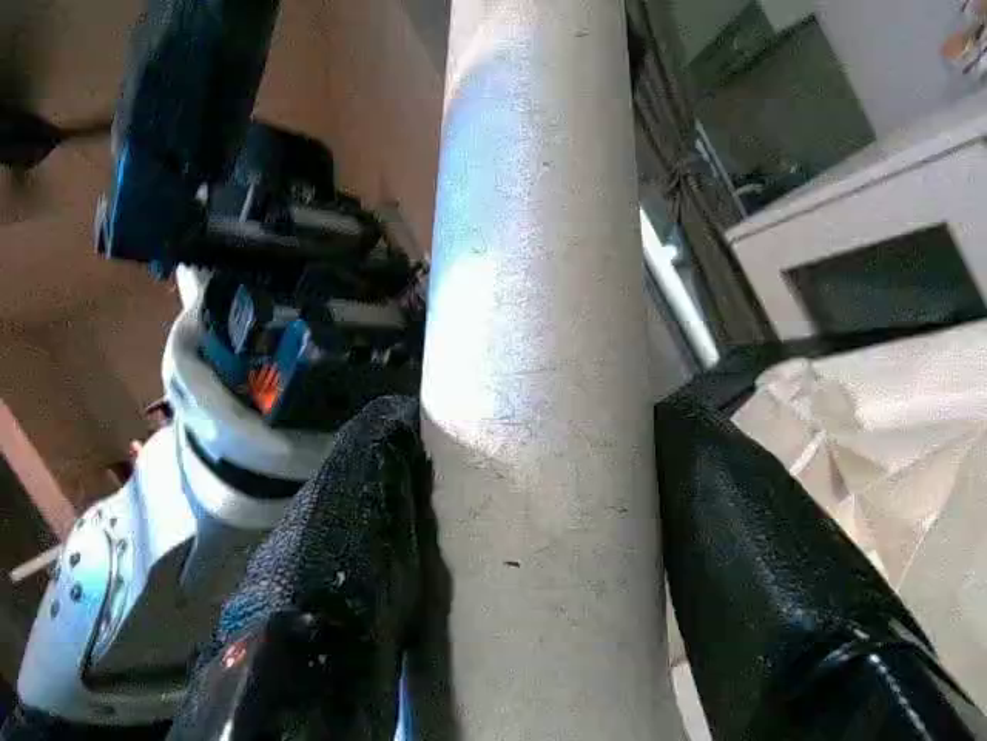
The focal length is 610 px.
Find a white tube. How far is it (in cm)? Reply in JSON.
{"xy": [535, 402], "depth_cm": 8.9}
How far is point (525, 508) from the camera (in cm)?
8.4
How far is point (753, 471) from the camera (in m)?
0.08
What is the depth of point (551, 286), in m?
0.10
